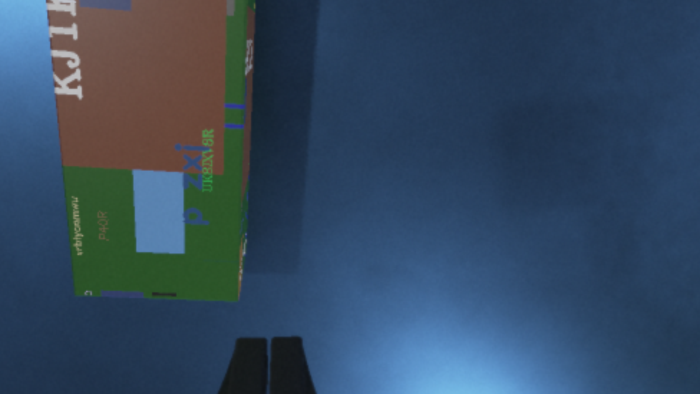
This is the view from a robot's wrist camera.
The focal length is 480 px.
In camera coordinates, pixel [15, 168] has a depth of 16.7 cm.
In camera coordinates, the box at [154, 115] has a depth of 13.0 cm.
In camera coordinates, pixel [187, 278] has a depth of 14.7 cm.
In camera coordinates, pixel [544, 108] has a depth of 18.8 cm.
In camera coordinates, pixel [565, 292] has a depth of 21.7 cm.
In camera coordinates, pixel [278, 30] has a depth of 16.6 cm.
